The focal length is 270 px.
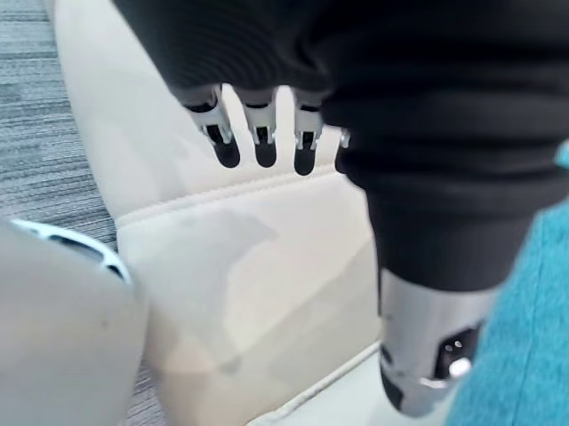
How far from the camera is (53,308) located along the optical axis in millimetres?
139

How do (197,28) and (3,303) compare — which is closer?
(197,28)

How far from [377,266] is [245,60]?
0.204 ft

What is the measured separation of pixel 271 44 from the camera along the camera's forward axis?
6.1 centimetres

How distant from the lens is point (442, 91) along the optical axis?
3.9cm

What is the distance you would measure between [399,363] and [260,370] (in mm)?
155

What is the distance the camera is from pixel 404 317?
63 mm

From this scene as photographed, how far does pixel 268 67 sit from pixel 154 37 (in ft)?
0.093

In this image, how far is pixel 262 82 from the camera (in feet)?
0.254

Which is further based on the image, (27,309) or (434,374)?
(27,309)

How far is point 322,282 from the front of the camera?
21.8cm

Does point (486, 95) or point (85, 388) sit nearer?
point (486, 95)

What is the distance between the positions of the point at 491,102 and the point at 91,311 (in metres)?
0.190

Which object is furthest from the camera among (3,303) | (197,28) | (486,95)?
(3,303)

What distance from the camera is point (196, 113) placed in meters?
0.122

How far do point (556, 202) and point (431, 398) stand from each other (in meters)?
0.053

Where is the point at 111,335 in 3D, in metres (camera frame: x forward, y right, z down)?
(0.155, -0.104, 0.066)

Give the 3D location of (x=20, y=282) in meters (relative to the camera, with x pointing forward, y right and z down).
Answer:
(0.131, -0.134, 0.031)

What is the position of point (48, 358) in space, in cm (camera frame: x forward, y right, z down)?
(13.4, -12.3, 7.0)

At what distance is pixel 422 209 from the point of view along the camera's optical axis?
5.0 cm

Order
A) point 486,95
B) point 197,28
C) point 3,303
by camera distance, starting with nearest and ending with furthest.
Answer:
point 486,95 < point 197,28 < point 3,303

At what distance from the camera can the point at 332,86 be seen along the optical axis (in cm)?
5.8

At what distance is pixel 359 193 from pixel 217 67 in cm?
18.5
